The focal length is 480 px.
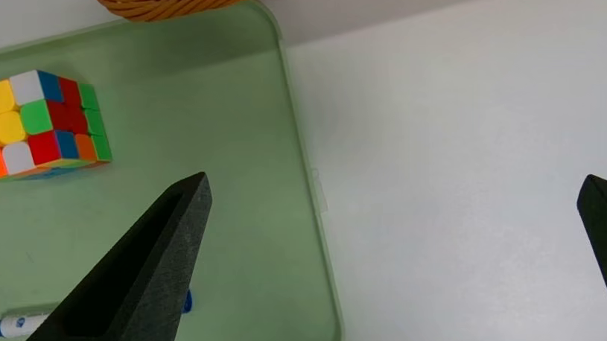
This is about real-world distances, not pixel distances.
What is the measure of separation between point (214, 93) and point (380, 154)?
0.404ft

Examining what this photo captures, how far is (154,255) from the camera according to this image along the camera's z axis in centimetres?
9.1

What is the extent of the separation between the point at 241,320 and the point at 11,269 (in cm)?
17.8

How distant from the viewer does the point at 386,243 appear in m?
0.333

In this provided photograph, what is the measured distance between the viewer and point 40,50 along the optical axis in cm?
36.9

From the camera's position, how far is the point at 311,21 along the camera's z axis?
1.122ft

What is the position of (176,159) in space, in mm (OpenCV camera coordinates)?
(-89, -7, 356)

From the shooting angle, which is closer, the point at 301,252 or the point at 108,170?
the point at 301,252

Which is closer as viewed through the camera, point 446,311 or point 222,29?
point 446,311

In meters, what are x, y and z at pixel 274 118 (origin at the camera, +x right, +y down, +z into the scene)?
(-0.019, -0.036, 0.345)

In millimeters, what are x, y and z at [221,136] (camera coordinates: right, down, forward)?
(-57, -23, 351)

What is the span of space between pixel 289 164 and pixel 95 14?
17.3 cm

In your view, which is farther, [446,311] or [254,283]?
[254,283]

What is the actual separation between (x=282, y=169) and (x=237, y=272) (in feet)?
0.265

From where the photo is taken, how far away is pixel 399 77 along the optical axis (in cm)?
33.2

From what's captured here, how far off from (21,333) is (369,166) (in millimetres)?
278

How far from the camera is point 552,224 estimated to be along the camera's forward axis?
314 millimetres

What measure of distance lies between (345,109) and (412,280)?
12.8cm

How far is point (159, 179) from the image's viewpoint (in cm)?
35.8

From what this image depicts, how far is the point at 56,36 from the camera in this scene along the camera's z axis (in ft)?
1.189

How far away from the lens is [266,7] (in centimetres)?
34.3
